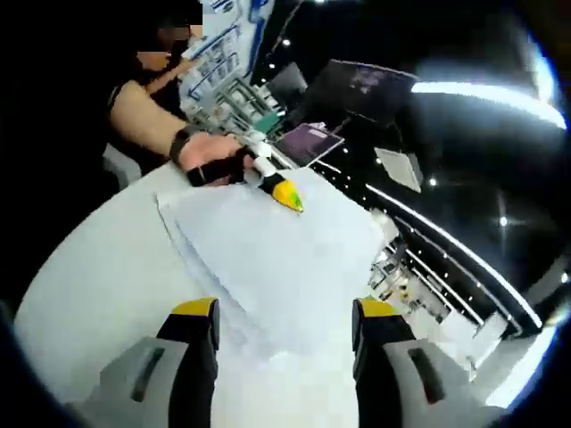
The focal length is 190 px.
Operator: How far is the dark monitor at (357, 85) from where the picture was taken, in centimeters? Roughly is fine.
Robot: The depth is 69 centimeters.
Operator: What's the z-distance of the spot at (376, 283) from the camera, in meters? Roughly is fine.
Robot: It's about 3.30 meters away.
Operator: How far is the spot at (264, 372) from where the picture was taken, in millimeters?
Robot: Maybe 106 millimeters.
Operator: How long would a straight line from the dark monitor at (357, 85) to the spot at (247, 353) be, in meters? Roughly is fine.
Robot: Roughly 1.00 meters.
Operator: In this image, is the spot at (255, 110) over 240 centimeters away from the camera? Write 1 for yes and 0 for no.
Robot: 1
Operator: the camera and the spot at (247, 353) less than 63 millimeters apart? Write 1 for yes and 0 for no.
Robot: 0
